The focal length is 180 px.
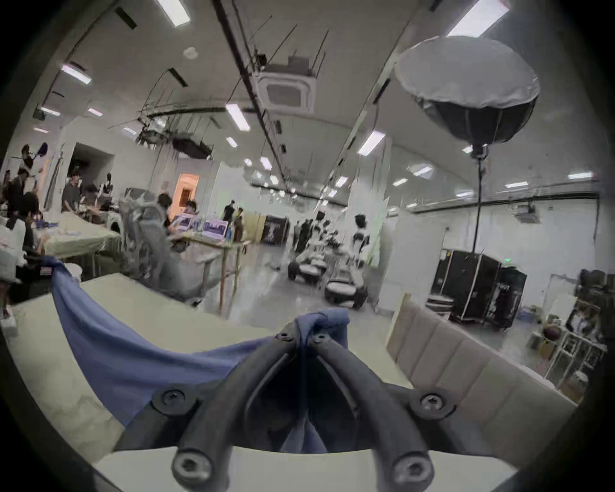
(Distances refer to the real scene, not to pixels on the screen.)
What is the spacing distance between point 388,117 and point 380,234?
3.50 metres

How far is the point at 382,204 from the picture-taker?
3517 millimetres

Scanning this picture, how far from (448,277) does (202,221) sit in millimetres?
4872

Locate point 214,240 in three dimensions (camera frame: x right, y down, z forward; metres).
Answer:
(-1.037, -0.066, 1.874)

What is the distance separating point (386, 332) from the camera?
2.19 meters

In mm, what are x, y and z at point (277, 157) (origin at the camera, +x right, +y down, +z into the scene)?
(-1235, -3639, 6821)

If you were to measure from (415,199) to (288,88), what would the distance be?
6751 millimetres

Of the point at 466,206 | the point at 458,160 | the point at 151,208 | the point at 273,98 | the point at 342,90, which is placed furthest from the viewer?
the point at 466,206

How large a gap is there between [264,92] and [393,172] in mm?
5668

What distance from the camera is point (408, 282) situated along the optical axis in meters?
2.82

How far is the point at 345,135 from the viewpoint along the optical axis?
557.2 centimetres

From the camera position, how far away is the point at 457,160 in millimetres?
4441

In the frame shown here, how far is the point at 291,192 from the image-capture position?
7.49 meters

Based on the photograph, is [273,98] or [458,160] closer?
[273,98]

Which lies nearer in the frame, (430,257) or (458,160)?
(430,257)

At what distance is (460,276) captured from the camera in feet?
9.70

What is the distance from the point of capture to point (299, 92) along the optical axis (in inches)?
90.98

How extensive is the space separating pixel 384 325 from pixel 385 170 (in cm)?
516.7

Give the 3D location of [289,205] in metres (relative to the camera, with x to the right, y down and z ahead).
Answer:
(-0.758, -1.693, 7.364)

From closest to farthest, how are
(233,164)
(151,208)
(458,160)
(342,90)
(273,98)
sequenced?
(151,208) → (273,98) → (342,90) → (458,160) → (233,164)

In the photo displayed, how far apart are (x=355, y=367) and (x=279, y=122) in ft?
23.51

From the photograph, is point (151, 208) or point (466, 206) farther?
point (466, 206)

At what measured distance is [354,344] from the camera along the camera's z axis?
3.251 ft
